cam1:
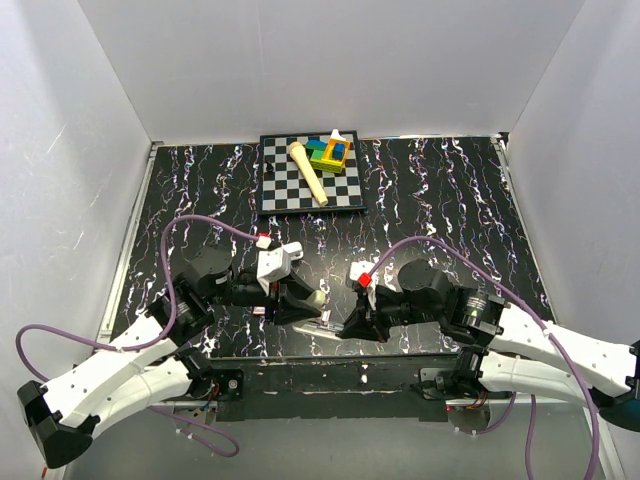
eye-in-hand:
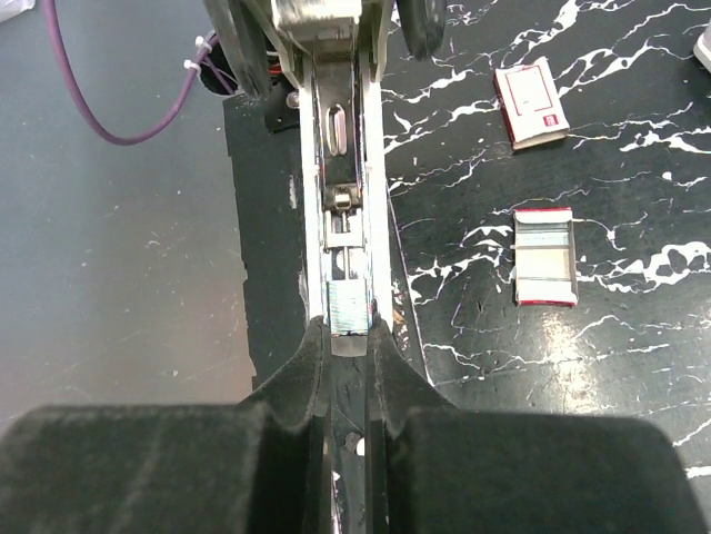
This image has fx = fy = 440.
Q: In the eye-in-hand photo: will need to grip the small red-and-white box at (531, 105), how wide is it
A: 4.1cm
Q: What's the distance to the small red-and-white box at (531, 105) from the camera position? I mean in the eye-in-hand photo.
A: 33.1cm
